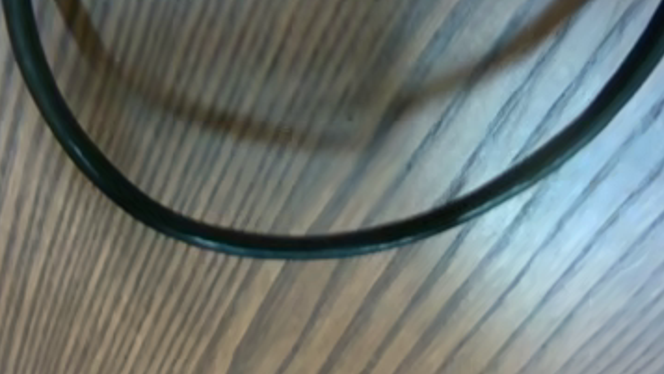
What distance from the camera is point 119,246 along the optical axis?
5.62 inches

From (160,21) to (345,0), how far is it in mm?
36

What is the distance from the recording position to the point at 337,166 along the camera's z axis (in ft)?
0.444

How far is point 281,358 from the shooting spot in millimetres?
165

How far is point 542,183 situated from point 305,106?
0.057 meters

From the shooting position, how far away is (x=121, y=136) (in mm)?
128

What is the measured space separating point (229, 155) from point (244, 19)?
0.030 metres

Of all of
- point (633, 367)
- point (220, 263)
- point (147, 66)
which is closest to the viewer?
point (147, 66)

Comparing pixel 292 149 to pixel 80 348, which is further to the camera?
pixel 80 348

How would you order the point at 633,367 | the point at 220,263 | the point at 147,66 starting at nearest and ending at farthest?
the point at 147,66 → the point at 220,263 → the point at 633,367

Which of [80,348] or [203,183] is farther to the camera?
[80,348]

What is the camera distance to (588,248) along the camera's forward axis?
5.94 inches

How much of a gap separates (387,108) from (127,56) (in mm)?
54

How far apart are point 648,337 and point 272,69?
0.125 metres

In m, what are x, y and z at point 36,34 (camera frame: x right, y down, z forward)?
(-0.056, -0.029, 0.112)

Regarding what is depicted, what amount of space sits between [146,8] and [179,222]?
4.3 centimetres

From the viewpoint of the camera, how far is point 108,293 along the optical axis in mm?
150

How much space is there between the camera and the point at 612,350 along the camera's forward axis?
170 mm

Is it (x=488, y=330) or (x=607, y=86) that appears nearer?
(x=607, y=86)

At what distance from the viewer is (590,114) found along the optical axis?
4.89 inches

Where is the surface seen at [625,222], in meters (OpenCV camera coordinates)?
(0.069, 0.009, 0.148)

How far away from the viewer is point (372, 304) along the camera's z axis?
0.513 feet

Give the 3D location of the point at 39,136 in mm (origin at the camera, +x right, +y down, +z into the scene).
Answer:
(-64, -11, 127)
